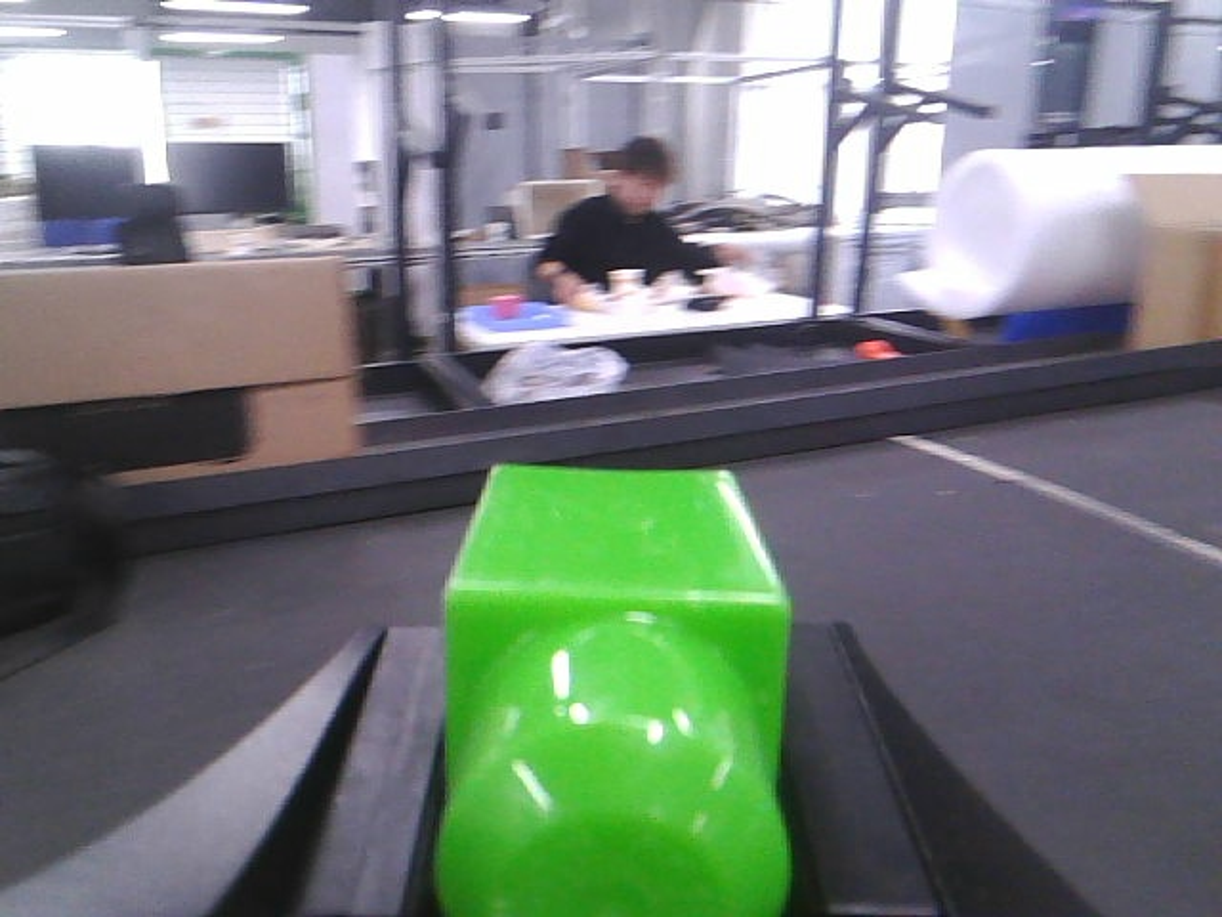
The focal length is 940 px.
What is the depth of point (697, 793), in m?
0.079
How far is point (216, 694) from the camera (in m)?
0.743
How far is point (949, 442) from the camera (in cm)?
130.9
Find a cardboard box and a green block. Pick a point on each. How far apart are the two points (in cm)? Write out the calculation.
Cardboard box: at (1177, 310), depth ≈ 163.6 cm
Green block: at (617, 602), depth ≈ 9.2 cm
Offset across the image ≈ 103.2 cm
Depth offset = 163.6 - 9.2 = 154.4 cm
Distance = √(offset across the image² + depth offset²) = √(103.2² + 154.4²) = 185.7 cm
